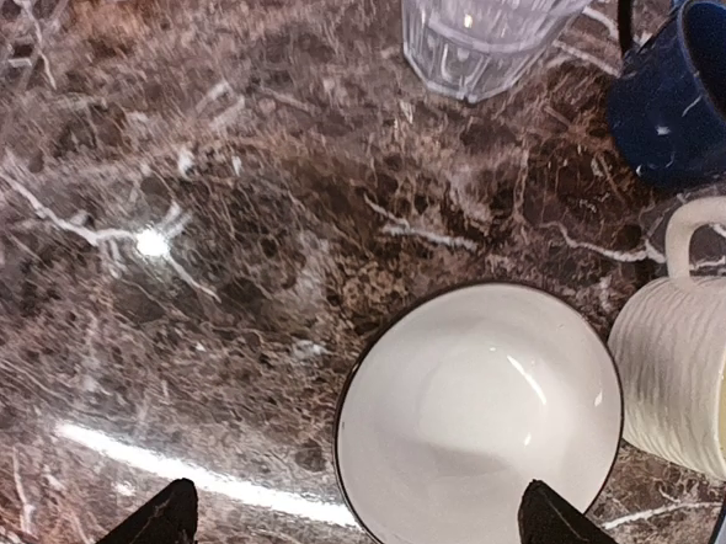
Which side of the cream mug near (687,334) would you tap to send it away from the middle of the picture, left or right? left
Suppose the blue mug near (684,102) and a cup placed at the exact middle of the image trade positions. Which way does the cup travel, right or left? right
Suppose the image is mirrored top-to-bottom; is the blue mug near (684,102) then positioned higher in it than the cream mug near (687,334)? no
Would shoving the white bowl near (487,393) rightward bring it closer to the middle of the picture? no
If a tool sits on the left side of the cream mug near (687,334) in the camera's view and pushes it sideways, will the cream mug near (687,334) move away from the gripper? yes
